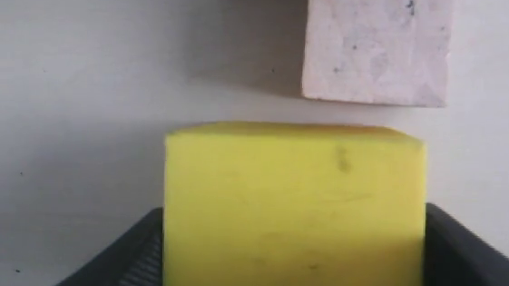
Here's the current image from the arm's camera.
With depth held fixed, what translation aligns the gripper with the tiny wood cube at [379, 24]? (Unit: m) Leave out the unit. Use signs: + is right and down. 0.023, -0.054
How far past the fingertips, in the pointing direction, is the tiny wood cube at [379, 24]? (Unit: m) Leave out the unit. 0.021
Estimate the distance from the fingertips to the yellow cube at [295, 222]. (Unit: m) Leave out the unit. 0.024
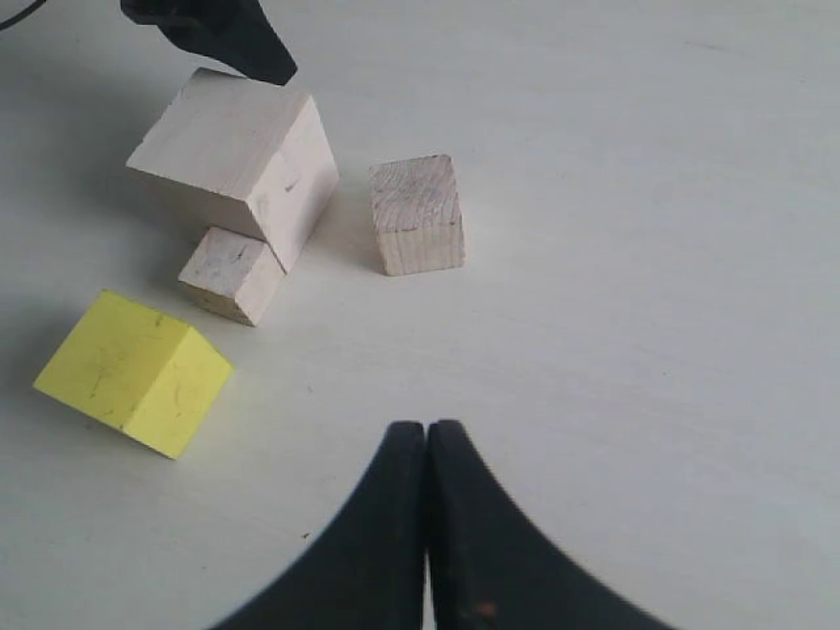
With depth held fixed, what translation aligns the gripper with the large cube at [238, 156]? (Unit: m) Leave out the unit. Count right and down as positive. -0.097, -0.018
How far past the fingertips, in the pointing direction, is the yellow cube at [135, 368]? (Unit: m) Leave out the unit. 0.193
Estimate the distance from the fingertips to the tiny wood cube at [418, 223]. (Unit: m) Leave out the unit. 0.250
